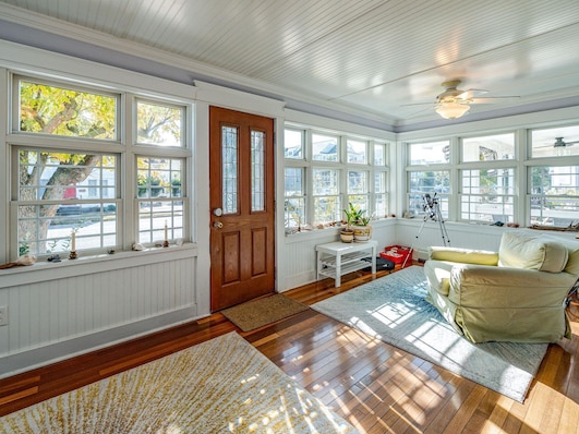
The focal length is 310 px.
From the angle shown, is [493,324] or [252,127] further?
[252,127]

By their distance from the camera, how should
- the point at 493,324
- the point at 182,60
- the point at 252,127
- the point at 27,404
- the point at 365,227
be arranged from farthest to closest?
the point at 365,227, the point at 252,127, the point at 182,60, the point at 493,324, the point at 27,404

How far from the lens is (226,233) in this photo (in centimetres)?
351

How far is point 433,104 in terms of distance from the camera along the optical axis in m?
4.23

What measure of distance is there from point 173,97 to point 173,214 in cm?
115

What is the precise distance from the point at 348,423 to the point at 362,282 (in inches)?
101

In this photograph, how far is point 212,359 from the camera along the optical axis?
2.48 metres

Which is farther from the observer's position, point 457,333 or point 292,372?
point 457,333

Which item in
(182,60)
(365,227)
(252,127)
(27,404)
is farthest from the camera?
(365,227)

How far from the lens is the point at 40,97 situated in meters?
2.53

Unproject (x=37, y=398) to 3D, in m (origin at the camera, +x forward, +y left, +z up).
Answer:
(2.09, 1.62, -1.17)

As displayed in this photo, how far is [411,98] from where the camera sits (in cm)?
426

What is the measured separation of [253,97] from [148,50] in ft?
3.79

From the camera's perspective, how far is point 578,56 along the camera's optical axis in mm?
2812

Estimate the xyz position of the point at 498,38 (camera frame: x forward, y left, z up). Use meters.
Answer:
(2.53, -1.77, 1.50)

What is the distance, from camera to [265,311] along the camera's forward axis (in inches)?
133

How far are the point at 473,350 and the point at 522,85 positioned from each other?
3.22m

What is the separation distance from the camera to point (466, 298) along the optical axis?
2602 mm

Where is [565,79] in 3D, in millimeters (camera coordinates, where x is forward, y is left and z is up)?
(3393, -3147, 1572)

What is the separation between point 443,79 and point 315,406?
3.57m

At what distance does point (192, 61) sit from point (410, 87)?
257 cm

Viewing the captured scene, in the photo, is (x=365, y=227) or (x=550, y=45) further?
(x=365, y=227)

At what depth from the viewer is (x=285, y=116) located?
3960 millimetres
